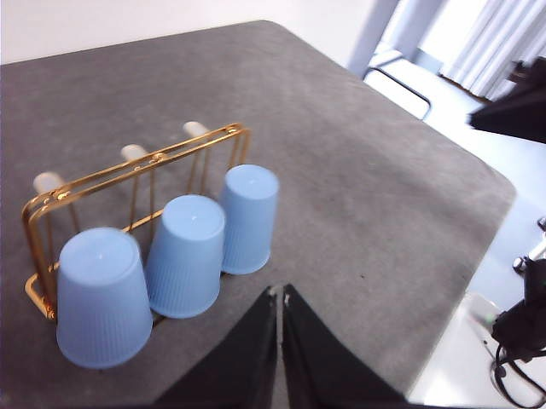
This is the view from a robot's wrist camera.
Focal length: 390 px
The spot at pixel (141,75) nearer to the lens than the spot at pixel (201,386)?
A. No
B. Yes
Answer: A.
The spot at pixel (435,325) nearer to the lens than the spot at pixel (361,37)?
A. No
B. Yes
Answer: B.
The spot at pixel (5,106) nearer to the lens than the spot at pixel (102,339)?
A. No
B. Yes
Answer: A.
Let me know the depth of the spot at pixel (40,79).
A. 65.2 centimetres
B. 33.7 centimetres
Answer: A.
